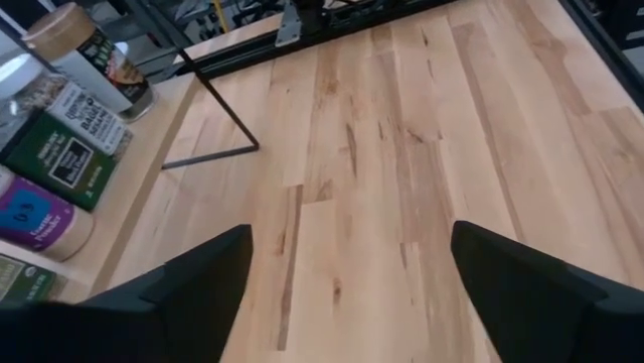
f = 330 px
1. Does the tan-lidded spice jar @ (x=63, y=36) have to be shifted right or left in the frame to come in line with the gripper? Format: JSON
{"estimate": "right"}
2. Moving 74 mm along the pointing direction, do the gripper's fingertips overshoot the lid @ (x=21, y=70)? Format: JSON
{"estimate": false}
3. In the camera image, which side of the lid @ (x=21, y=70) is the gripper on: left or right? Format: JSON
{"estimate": "right"}
